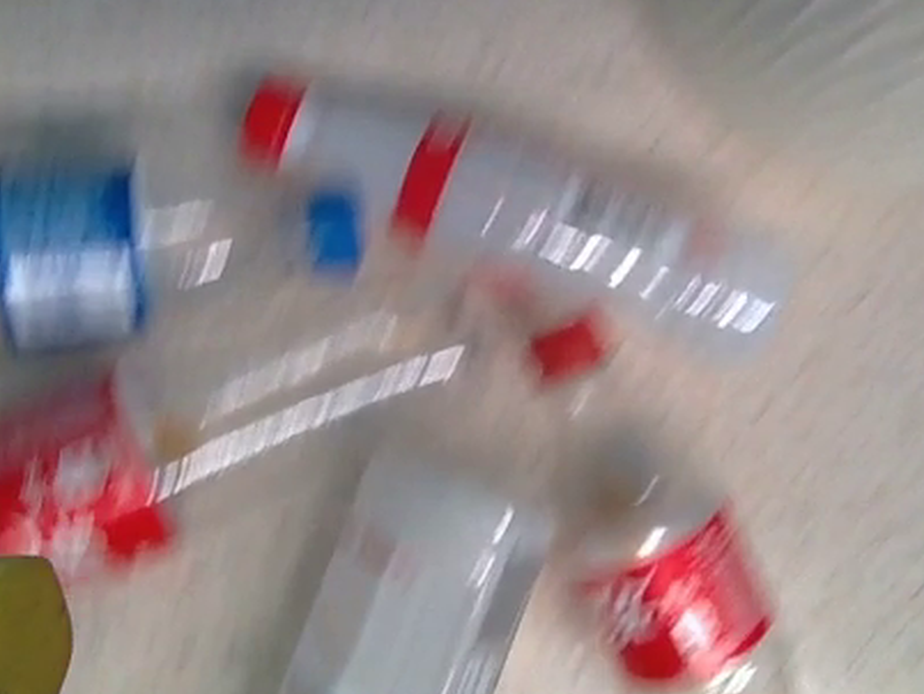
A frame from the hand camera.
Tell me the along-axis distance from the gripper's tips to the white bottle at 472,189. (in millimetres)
226 millimetres
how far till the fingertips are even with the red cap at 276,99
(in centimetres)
24.6 centimetres
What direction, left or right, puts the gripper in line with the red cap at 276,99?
Left
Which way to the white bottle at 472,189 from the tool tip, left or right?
Left
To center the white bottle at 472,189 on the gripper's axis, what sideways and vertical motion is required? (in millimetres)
13 millimetres left, 41 millimetres down
